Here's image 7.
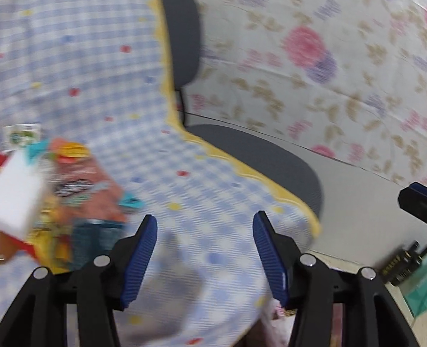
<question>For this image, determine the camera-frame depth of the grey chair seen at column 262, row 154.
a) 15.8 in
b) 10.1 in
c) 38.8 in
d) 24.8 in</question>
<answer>a</answer>
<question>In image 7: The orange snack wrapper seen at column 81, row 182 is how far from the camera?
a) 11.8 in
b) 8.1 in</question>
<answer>b</answer>
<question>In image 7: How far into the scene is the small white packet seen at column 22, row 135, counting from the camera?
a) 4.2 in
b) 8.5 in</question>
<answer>b</answer>
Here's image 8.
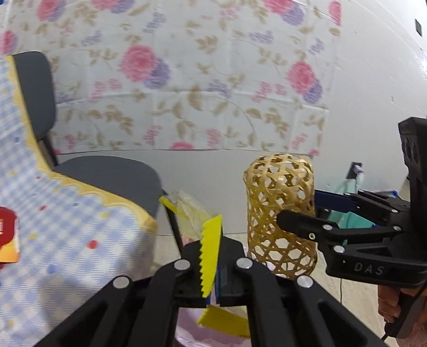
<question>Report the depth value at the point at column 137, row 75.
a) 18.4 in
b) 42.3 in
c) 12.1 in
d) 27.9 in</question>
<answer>a</answer>
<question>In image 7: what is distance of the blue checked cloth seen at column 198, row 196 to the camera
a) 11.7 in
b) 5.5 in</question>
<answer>a</answer>
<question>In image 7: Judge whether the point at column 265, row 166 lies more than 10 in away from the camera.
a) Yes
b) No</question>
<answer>a</answer>
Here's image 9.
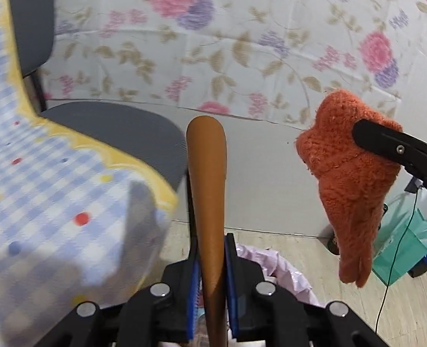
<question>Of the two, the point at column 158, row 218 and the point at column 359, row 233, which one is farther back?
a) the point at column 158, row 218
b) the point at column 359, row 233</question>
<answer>a</answer>
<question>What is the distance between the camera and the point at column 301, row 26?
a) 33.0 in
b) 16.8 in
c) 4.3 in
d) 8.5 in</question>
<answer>b</answer>
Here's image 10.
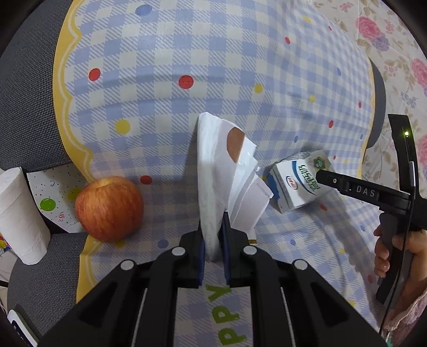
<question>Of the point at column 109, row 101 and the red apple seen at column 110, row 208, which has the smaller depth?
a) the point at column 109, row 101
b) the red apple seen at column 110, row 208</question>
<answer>a</answer>
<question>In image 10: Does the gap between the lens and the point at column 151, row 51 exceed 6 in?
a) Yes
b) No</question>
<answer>b</answer>
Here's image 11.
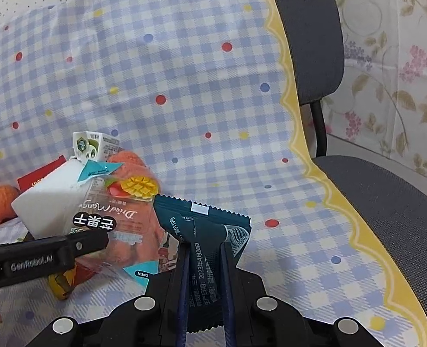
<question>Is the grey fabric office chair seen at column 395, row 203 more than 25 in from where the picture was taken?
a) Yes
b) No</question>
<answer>b</answer>
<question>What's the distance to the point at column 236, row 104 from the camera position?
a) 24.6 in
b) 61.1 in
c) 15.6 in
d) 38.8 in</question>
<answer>c</answer>
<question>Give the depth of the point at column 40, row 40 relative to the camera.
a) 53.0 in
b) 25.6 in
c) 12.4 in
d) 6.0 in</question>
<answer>c</answer>
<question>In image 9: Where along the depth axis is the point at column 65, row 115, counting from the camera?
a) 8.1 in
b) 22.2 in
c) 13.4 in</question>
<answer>c</answer>
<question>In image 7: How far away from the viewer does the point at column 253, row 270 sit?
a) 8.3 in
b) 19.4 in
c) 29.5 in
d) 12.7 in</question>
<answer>a</answer>
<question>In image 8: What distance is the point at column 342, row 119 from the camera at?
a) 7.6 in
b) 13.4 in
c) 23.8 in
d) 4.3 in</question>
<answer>c</answer>
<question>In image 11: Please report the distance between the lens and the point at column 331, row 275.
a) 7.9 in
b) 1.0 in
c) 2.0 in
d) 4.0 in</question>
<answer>a</answer>
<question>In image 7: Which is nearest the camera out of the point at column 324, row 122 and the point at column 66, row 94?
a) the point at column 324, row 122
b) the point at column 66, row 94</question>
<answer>b</answer>
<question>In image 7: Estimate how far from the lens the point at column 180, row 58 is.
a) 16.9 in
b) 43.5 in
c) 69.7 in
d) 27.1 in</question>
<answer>a</answer>
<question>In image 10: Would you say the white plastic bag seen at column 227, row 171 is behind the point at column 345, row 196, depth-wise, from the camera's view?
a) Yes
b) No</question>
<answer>b</answer>
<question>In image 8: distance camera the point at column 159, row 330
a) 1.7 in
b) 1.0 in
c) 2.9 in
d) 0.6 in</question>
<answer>a</answer>
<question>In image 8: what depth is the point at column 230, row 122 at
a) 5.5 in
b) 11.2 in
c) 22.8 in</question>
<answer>c</answer>
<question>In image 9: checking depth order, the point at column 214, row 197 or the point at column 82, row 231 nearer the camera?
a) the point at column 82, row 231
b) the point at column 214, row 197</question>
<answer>b</answer>
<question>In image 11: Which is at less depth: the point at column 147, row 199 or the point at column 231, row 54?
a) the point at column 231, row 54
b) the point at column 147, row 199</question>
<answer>b</answer>
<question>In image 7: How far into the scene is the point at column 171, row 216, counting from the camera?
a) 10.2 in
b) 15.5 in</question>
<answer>a</answer>
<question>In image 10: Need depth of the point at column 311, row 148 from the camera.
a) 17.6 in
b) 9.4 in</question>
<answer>b</answer>
